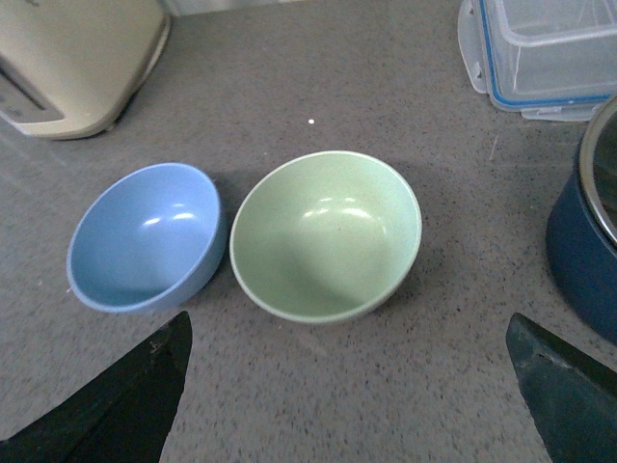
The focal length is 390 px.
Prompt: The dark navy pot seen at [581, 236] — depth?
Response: 20.2 centimetres

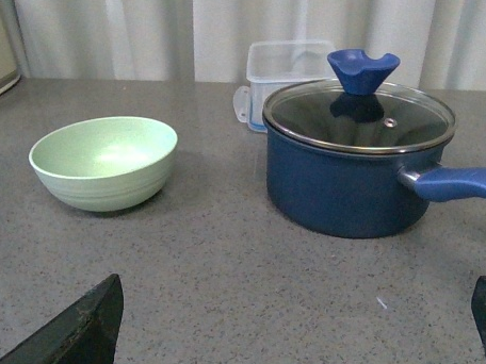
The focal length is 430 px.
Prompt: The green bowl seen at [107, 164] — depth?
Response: 44.6 centimetres

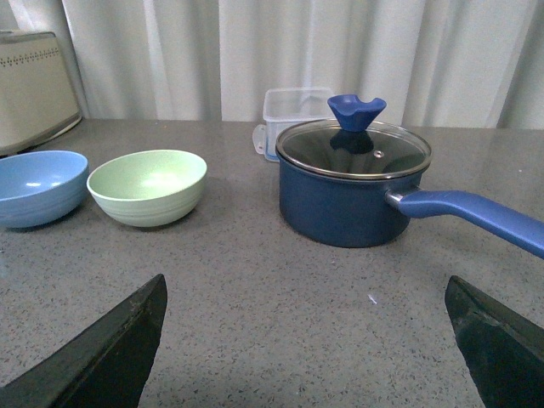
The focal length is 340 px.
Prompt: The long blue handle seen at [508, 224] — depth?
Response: 22.8 centimetres

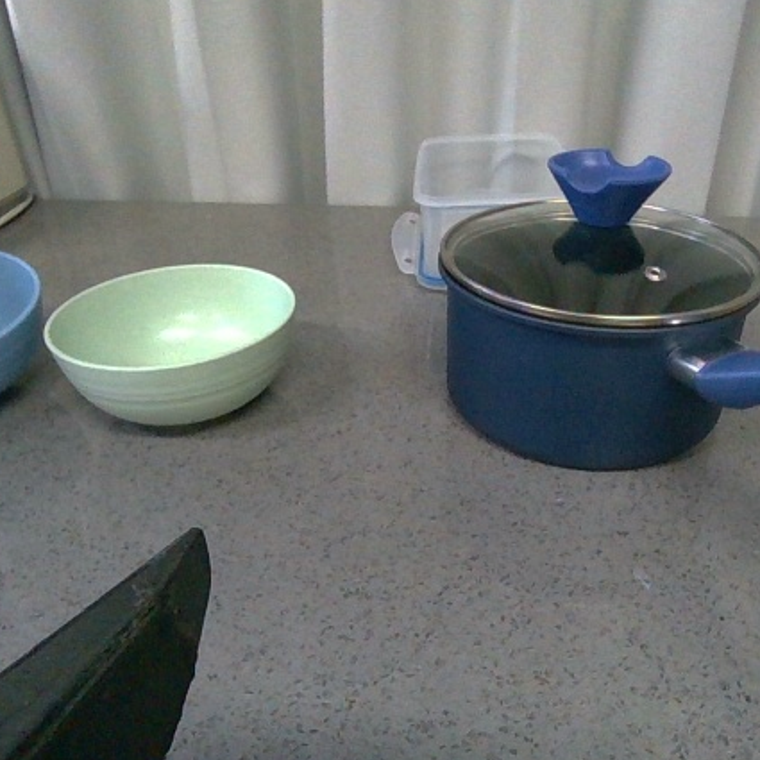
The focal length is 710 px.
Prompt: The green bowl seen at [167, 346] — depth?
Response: 43.9 centimetres

